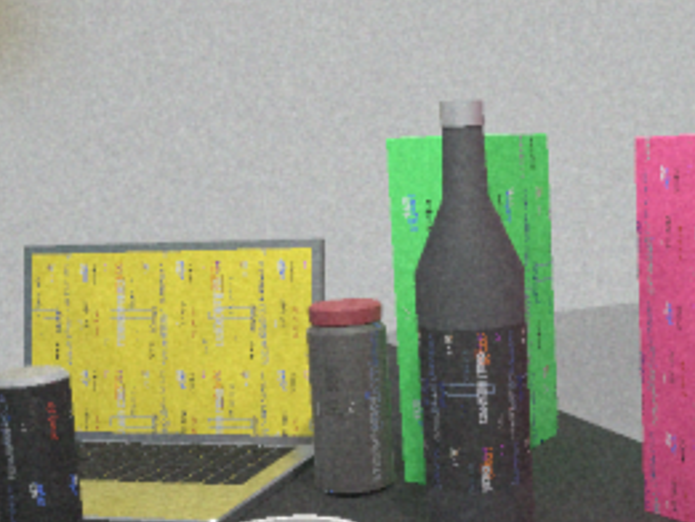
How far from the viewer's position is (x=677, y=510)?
2.451ft

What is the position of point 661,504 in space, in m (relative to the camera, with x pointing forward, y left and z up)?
(0.760, -0.225, -0.175)

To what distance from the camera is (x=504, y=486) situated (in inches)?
28.68

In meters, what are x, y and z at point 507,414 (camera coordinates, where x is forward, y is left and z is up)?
(0.726, -0.107, -0.103)

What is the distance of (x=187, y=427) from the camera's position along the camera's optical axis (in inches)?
40.66

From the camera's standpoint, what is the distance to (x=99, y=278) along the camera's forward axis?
1070 mm

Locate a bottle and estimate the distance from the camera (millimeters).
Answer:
[472, 355], 718 millimeters

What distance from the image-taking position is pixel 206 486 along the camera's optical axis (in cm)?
88.9

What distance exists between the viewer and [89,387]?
1.07 metres

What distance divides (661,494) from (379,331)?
0.818ft

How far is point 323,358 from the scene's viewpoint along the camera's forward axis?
2.803 feet

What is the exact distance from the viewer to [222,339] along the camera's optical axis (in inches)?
40.27
